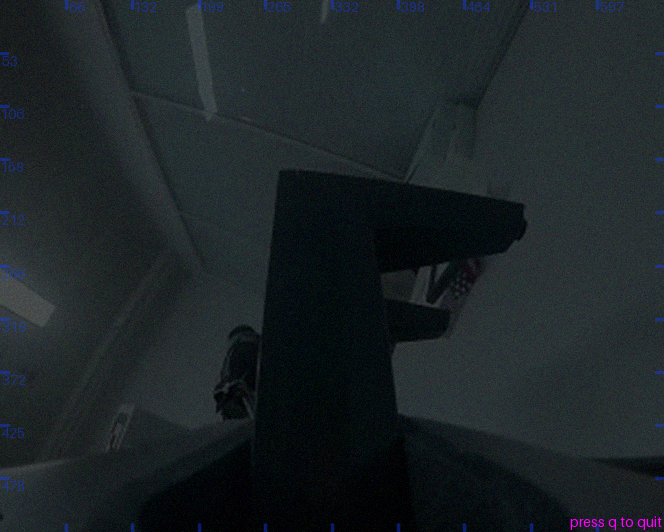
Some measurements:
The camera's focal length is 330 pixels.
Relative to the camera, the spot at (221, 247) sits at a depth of 106.7 inches.
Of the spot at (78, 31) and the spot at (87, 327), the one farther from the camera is the spot at (87, 327).
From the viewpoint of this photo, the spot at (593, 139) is 10.6 inches away.
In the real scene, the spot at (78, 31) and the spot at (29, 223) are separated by 54.1 inches, point to point.
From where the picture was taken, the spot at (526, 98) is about 19.9 inches away.
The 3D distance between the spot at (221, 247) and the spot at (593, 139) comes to 107.3 inches.
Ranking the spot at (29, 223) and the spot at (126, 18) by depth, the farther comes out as the spot at (29, 223).
